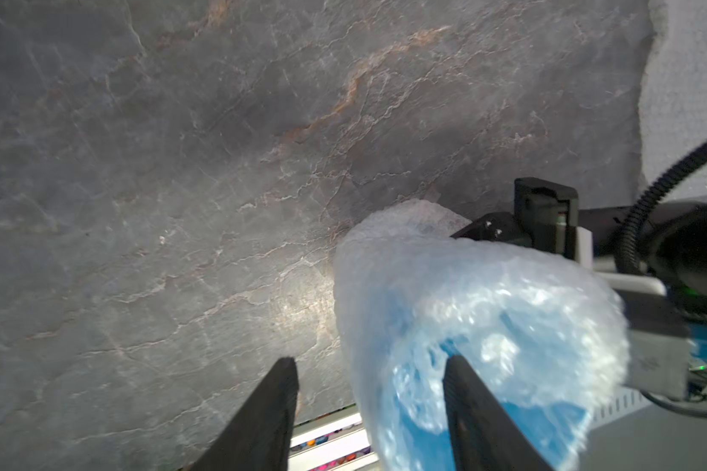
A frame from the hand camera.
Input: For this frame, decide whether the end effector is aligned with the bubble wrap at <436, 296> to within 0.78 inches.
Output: nope
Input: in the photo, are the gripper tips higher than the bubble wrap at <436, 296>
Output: nope
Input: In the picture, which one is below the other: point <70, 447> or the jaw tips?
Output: point <70, 447>
